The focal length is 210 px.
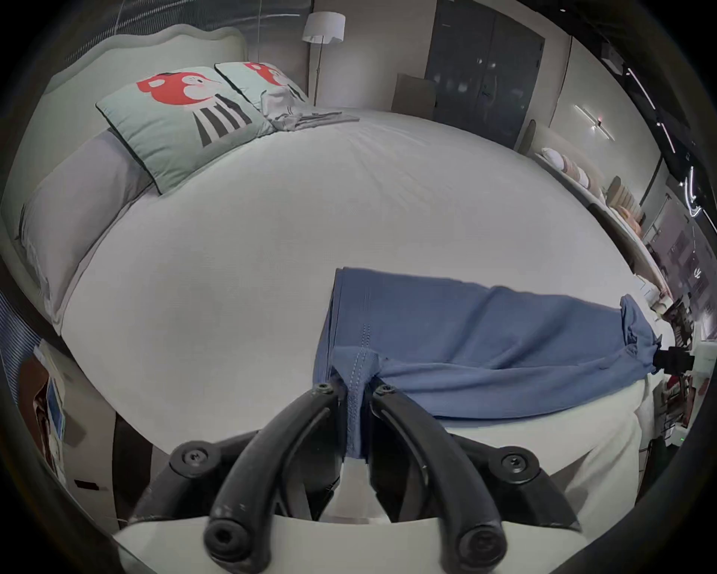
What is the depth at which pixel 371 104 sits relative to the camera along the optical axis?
6.303 feet

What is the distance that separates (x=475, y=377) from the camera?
0.418 feet

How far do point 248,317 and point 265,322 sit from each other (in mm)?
17

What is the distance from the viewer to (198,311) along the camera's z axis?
5.96 inches

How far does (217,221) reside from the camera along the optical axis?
0.223m

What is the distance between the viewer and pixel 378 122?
668 mm

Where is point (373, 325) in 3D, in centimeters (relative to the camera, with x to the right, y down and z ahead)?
(1.1, 2.9, 15.6)

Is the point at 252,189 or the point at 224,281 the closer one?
the point at 224,281

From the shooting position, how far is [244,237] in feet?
0.687

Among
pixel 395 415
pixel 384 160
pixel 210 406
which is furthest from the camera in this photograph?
pixel 384 160

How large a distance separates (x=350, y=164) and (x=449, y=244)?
0.778 ft

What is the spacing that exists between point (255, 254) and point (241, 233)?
44 mm

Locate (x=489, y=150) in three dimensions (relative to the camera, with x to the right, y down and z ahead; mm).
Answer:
(585, -614, 707)

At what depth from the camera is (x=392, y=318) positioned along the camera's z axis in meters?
0.161

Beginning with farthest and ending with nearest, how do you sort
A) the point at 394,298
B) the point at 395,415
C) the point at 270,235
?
the point at 270,235
the point at 394,298
the point at 395,415

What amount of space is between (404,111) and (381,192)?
1.874 meters

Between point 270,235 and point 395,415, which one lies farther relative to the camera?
point 270,235

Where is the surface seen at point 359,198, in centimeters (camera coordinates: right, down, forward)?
(0.0, -11.9, 26.9)

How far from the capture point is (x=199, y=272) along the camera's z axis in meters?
0.176

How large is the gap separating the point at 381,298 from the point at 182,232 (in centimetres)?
26.6

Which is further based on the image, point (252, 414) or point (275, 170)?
point (275, 170)

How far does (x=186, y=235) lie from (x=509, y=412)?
0.379 metres

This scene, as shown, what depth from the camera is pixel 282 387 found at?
12.7cm
